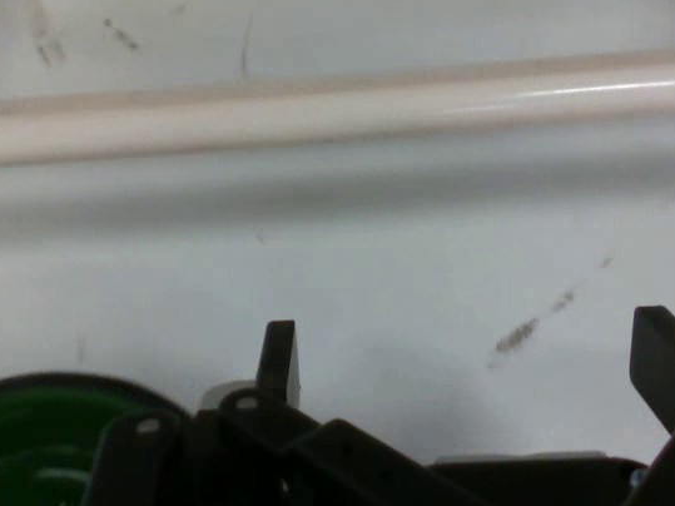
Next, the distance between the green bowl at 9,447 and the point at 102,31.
0.217m
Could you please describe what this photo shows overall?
A pale beige bar runs across the upper part of the view, in front of a white surface with some dark smudges. The black fingers of a gripper are at the bottom edge. Part of a round green dish with a dark rim is in the lower left corner.
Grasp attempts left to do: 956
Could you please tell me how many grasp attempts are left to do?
956 grasp attempts
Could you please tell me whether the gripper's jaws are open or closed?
Open
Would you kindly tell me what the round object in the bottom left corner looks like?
A green bowl or dish with a dark rim
